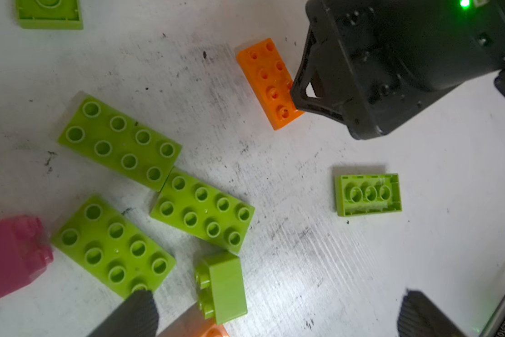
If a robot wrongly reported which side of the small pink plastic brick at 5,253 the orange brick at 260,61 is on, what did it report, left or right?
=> Left
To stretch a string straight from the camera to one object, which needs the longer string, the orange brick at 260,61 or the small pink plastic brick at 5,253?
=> The orange brick
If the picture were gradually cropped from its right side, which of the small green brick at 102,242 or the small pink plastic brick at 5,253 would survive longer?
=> The small pink plastic brick
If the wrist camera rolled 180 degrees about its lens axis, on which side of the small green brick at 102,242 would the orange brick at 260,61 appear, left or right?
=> Left
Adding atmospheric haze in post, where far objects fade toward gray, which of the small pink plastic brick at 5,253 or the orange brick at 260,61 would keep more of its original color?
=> The small pink plastic brick
